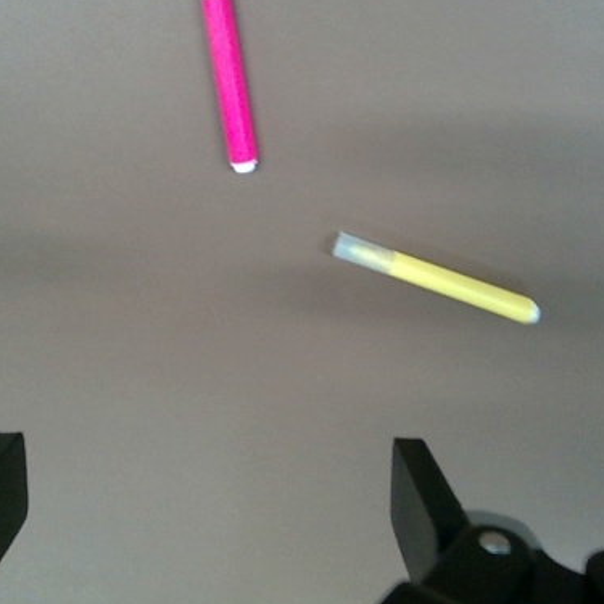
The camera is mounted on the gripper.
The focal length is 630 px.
If you traced a finger across the picture starting from its right side, would it hit the magenta-pink pen at x=218, y=13 after the yellow pen at x=351, y=248?
a) no
b) yes
b) yes
Which of the magenta-pink pen at x=218, y=13 or the yellow pen at x=351, y=248 survives longer if the picture is cropped downward from its top?
a) the yellow pen
b) the magenta-pink pen
a) the yellow pen
If this image were projected onto a thin screen and watched from in front of the screen, would the yellow pen at x=351, y=248 appear to the right or left of the magenta-pink pen at x=218, y=13?
a) left
b) right
b) right
If y increases upward from the bottom of the image, is the y of the yellow pen at x=351, y=248 minus the y of the magenta-pink pen at x=218, y=13 positive or negative?
a) negative
b) positive
a) negative
